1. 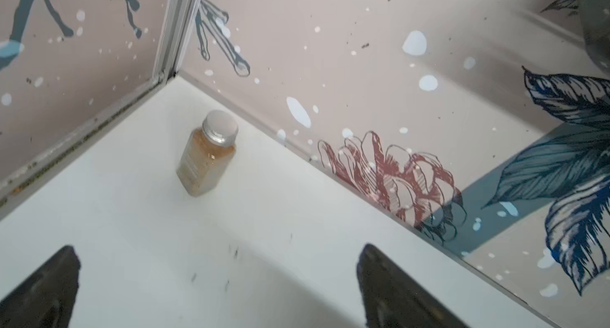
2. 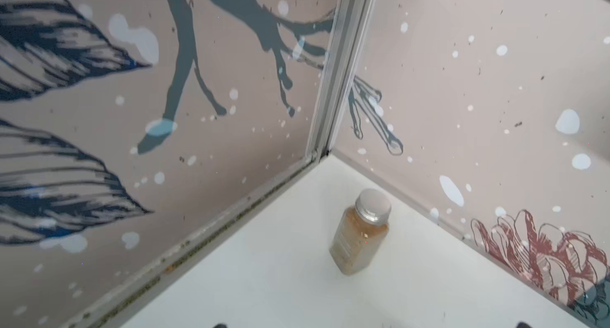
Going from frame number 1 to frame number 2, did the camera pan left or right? left
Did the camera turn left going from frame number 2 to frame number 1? no
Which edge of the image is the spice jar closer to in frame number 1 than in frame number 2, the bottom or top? top
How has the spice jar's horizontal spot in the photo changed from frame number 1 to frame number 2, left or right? right
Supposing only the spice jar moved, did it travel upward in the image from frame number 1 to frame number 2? no
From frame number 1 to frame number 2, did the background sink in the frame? yes
